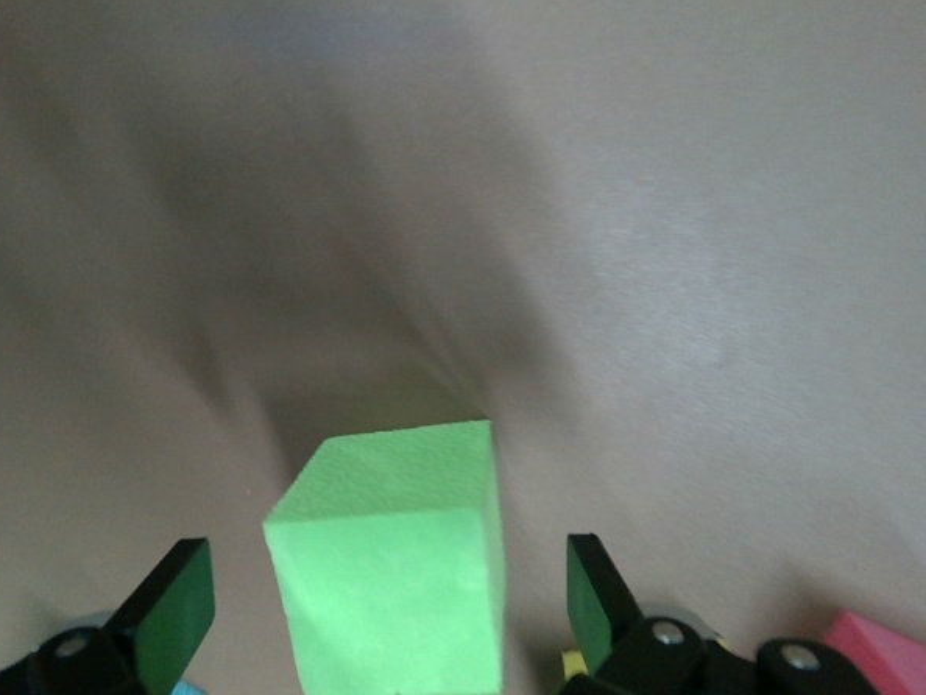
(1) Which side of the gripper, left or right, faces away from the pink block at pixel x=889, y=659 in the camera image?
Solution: left
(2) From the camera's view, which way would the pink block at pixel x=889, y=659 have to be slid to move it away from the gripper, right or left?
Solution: right
